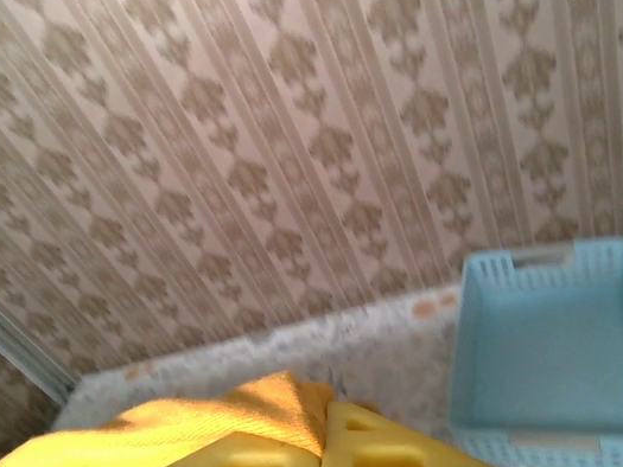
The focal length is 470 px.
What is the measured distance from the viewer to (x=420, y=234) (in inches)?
30.01

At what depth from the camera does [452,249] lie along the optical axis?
2.538 ft

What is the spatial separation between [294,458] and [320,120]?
24.89 inches

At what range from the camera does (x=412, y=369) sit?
0.671 m

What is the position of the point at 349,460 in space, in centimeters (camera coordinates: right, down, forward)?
(0.6, 3.4, 6.8)

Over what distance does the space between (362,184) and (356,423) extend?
0.653 metres

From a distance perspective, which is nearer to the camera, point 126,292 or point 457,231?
point 457,231

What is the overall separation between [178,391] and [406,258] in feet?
1.575

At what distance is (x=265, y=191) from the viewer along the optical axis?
2.428 feet

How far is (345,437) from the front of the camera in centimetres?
7.4

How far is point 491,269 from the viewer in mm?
676

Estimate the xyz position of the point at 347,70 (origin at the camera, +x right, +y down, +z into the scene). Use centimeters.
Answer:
(4.8, -21.9, 62.9)

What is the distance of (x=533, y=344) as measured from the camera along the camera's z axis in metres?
0.616

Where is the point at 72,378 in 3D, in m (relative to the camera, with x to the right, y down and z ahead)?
(-0.545, 0.332, 1.042)

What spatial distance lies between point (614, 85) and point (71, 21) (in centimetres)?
72.4

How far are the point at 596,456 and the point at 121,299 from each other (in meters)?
0.797

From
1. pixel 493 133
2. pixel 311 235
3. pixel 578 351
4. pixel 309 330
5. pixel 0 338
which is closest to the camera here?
pixel 578 351

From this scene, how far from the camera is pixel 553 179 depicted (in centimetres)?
69.2

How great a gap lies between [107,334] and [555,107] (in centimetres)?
91.0

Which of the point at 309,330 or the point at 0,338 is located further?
the point at 0,338

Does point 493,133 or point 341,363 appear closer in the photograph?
point 493,133

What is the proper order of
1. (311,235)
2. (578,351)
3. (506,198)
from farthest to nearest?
(311,235) > (506,198) > (578,351)

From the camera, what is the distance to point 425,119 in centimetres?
65.7
